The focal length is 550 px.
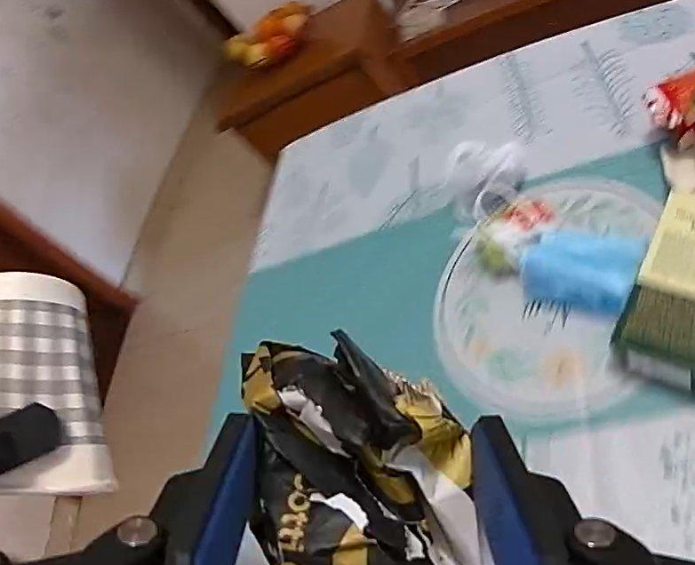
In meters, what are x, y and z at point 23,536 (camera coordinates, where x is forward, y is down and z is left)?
(1.524, 0.894, 1.157)

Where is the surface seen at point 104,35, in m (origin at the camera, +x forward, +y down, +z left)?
(2.419, -1.287, 1.275)

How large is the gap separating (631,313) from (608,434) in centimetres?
7.8

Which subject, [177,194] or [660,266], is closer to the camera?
[660,266]

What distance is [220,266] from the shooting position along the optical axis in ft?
6.505

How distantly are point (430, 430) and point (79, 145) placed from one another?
8.328ft

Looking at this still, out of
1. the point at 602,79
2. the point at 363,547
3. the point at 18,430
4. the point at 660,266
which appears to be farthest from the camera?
the point at 602,79

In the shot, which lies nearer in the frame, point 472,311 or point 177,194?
point 472,311

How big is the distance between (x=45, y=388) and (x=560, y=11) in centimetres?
139.4

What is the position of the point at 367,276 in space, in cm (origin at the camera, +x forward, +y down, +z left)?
(50.3, -0.5, -1.8)

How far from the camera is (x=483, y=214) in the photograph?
1.493 ft

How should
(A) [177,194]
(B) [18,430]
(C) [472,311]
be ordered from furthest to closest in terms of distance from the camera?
(A) [177,194] → (C) [472,311] → (B) [18,430]

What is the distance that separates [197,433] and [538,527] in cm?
161.5

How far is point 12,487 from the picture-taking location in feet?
0.519

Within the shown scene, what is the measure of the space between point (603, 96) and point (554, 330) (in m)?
0.246

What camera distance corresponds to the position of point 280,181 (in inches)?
27.05

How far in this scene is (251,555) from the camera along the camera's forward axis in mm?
405

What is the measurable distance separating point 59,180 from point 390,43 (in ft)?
5.106

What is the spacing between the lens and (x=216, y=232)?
7.018 ft

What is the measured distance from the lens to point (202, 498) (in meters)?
0.086

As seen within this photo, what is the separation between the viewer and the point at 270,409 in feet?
0.373

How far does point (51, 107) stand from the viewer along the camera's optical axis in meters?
2.101

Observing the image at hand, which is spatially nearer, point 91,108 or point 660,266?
point 660,266
